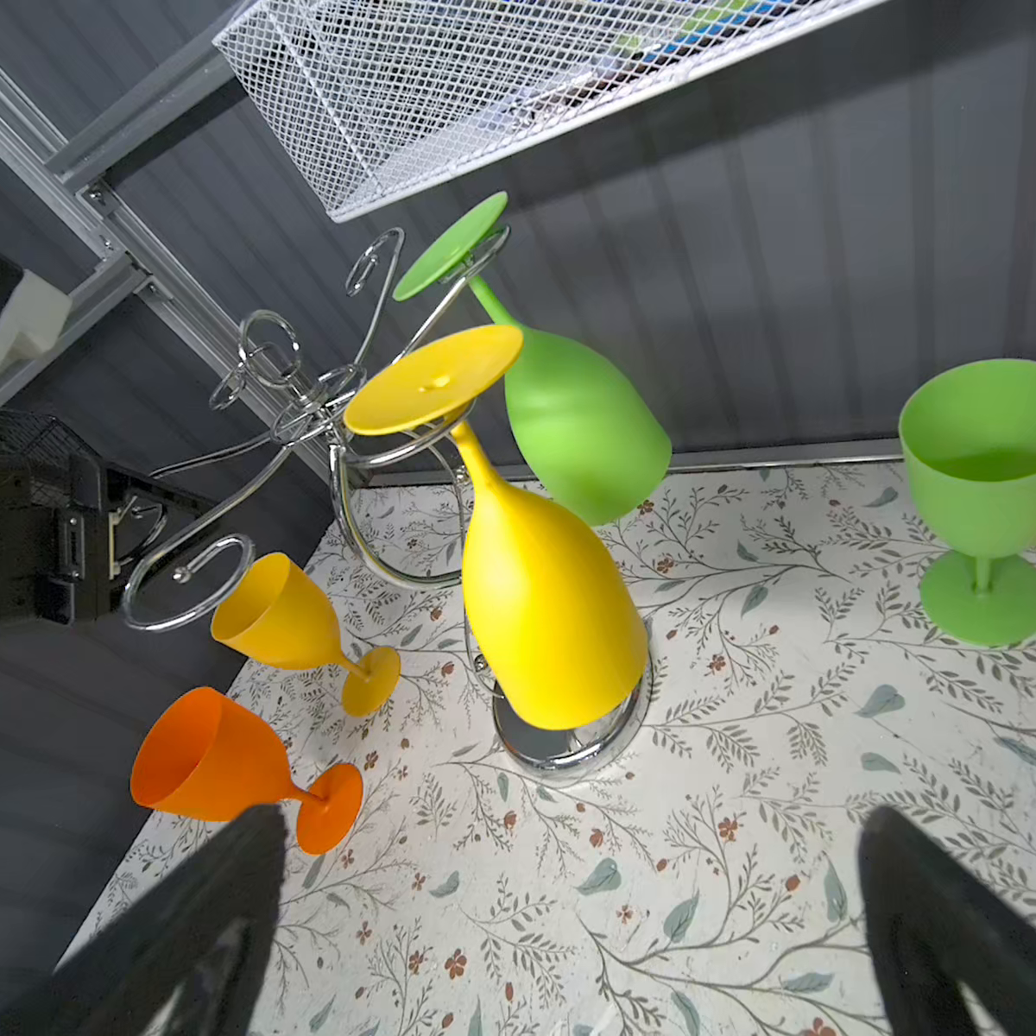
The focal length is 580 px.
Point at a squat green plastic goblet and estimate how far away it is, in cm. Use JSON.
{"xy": [1001, 419], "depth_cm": 33.4}
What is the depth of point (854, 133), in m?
0.371
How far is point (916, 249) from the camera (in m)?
0.413
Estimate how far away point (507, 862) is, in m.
0.445
